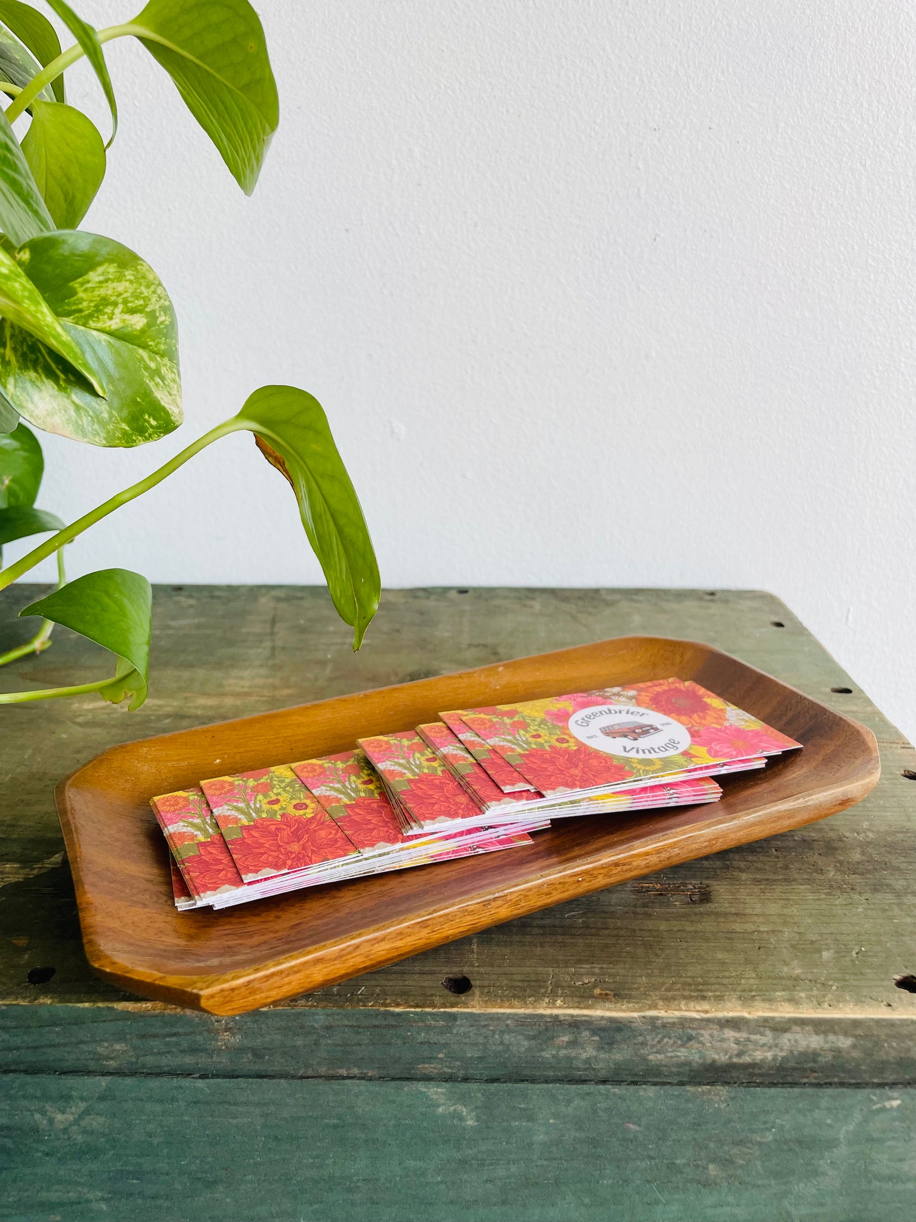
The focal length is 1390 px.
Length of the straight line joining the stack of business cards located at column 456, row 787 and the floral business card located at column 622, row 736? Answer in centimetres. 5.7cm or so.
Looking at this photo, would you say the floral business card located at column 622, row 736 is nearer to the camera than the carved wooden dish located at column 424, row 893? No.
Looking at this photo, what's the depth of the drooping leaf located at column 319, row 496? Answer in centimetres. Looks like 34.5cm.
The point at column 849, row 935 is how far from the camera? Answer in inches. About 14.0in from the camera.
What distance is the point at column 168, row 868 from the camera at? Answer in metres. Roughly 0.357m.
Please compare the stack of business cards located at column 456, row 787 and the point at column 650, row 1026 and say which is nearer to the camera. Pretty sure it's the point at column 650, row 1026.
